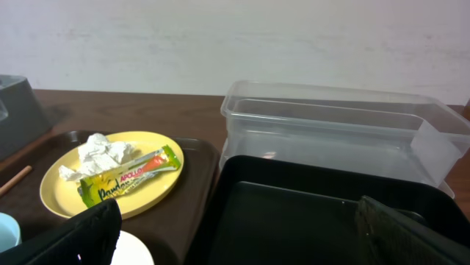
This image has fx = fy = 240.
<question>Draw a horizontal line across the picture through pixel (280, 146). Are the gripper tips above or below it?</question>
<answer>below</answer>
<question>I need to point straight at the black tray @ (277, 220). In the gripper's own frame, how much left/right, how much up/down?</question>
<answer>right 5.4 centimeters and down 14.6 centimeters</answer>
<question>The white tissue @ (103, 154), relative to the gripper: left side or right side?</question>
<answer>left</answer>
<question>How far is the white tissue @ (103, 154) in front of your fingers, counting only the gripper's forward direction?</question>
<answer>21.4 centimeters</answer>
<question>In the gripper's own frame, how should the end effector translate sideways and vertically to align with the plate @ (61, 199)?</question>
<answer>left 22.2 centimeters and down 13.4 centimeters</answer>
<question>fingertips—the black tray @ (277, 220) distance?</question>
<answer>21.3 centimeters</answer>
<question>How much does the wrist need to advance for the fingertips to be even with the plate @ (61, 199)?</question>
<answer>16.7 centimeters</answer>
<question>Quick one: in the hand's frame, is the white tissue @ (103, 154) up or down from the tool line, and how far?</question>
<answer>down 9.6 centimeters</answer>
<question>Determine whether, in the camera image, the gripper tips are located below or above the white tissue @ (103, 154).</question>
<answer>below</answer>
